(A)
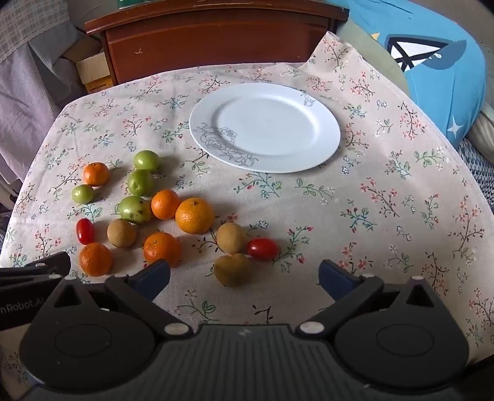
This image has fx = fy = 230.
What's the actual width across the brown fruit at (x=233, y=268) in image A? 0.030 m
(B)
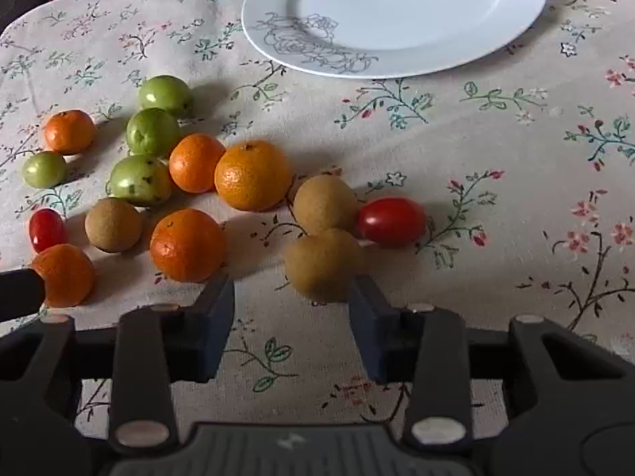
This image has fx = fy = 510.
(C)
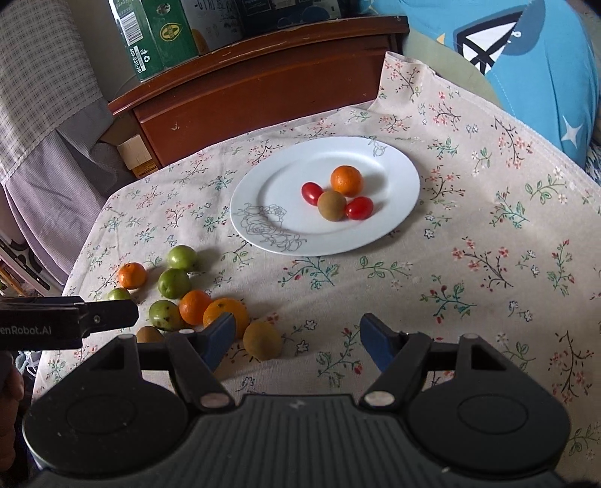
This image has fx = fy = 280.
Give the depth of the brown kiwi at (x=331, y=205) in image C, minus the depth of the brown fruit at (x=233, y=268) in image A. 0.079 m
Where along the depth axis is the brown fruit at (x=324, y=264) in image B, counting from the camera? 0.181 m
